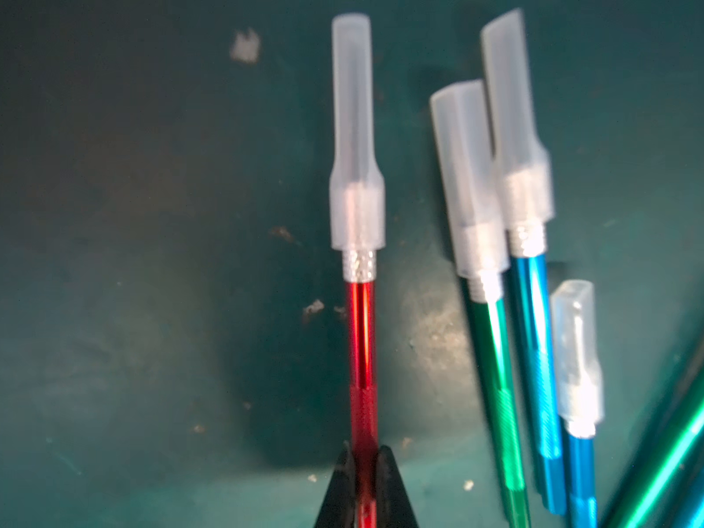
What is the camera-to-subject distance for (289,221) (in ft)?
0.255

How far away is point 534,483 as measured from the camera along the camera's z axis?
0.101m

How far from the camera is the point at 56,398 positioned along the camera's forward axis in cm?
8.9

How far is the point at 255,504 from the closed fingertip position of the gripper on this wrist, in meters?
0.046

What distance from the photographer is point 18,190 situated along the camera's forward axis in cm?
7.5

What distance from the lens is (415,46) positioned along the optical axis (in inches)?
2.72

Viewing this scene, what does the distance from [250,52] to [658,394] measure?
0.155 m

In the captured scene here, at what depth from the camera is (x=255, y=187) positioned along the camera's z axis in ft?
0.248

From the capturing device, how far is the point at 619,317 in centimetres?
8.7

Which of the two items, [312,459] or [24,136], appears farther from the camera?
[312,459]

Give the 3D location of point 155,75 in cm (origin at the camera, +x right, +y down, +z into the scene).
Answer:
(-4.3, -3.9, 7.0)

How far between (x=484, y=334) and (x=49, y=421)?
0.133 m

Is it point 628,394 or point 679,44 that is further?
point 628,394

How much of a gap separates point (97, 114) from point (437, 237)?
0.085 m

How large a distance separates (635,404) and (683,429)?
0.016 meters

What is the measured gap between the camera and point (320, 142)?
0.073 m

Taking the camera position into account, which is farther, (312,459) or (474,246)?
(312,459)

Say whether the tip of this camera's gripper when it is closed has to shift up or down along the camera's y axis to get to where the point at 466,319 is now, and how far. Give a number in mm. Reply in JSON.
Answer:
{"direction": "up", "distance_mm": 40}

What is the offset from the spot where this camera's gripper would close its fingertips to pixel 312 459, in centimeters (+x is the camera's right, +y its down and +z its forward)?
(-1.7, 0.6, 0.4)

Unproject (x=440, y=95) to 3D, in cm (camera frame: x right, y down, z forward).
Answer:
(2.1, -3.6, 6.9)

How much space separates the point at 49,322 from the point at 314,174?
3.21 inches

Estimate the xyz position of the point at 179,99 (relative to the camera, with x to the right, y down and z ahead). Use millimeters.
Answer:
(-39, -35, 71)

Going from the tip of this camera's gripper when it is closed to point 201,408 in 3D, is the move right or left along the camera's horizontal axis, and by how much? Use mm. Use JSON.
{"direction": "left", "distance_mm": 51}

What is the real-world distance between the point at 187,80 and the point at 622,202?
0.372 ft

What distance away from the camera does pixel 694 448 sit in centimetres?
9.9
